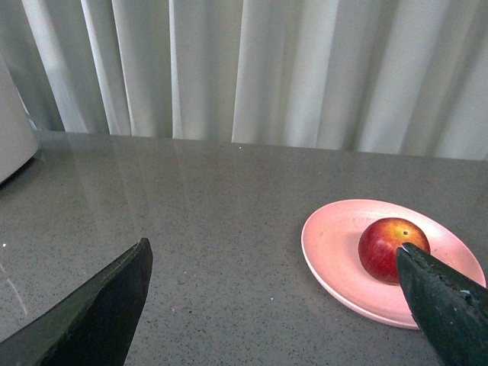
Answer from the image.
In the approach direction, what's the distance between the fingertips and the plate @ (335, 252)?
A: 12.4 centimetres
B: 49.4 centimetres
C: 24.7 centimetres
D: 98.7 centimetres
C: 24.7 centimetres
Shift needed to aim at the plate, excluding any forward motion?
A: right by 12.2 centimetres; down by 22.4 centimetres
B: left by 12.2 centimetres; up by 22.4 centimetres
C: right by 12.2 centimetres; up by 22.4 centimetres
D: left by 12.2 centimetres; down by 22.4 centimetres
A: right by 12.2 centimetres; down by 22.4 centimetres
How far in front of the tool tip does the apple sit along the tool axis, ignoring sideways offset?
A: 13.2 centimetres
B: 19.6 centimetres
B: 19.6 centimetres
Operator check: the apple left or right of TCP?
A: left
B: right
B: right
